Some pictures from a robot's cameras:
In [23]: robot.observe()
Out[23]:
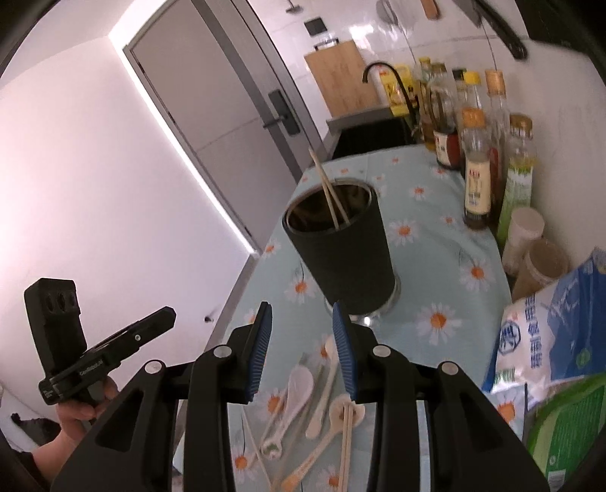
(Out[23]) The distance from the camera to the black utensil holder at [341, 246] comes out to 8.7 inches.
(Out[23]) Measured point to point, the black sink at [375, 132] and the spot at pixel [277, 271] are 34.8 inches apart.
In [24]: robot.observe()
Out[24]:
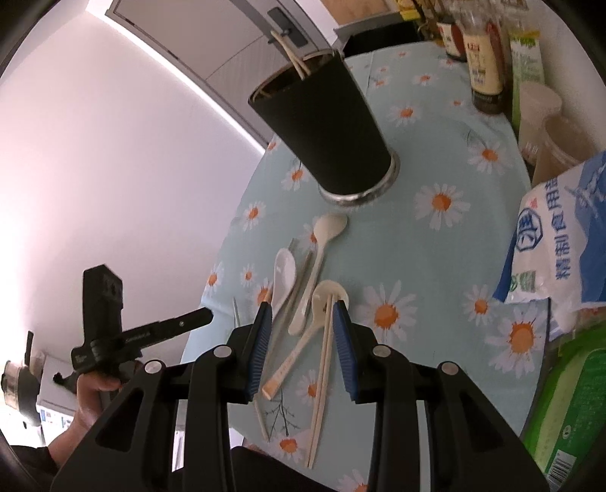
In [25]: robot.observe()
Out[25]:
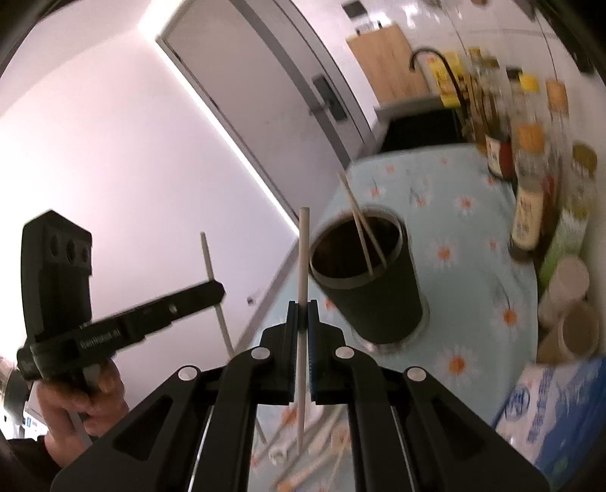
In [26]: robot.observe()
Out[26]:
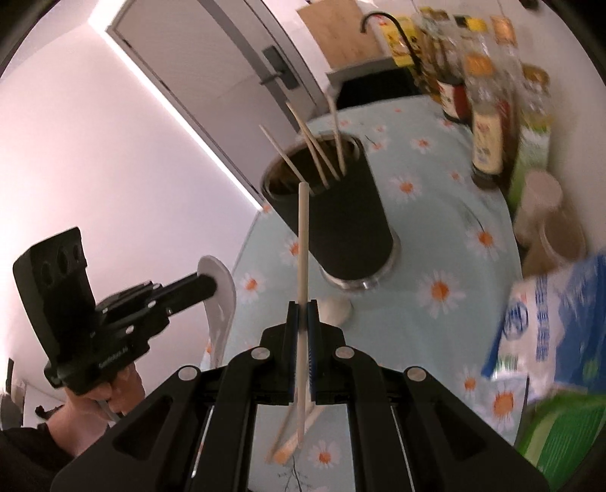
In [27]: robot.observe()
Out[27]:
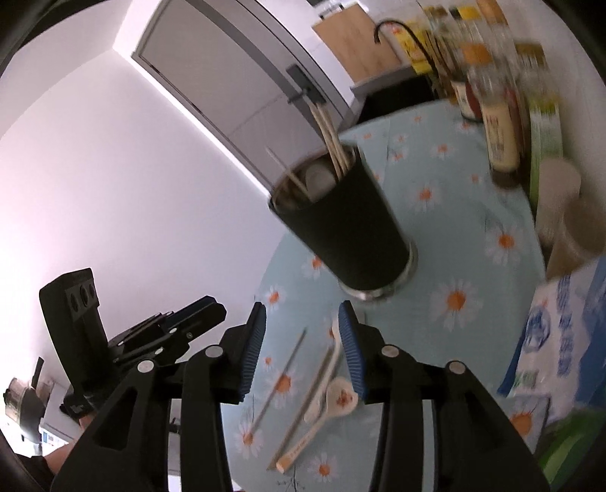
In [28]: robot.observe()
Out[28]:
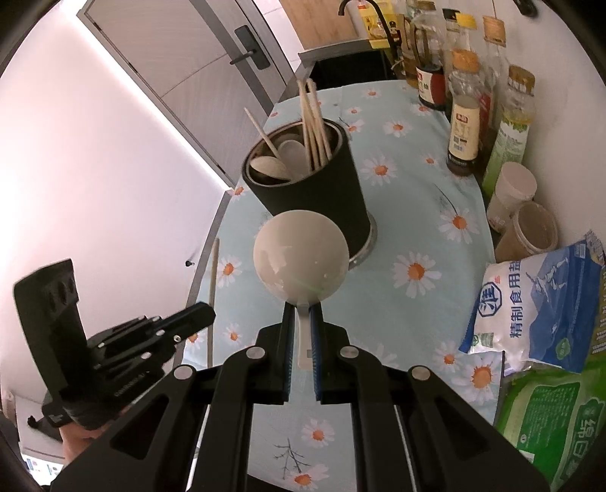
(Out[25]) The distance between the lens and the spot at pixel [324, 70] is 35.0 inches.
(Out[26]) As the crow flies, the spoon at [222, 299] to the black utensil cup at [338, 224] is 4.6 inches.
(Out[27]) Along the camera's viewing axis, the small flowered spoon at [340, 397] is 8.6 inches out.
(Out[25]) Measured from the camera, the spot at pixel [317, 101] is 41.5 inches away.
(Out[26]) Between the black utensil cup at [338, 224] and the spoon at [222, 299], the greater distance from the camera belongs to the black utensil cup.
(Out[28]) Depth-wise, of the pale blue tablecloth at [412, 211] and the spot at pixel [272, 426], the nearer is the spot at pixel [272, 426].
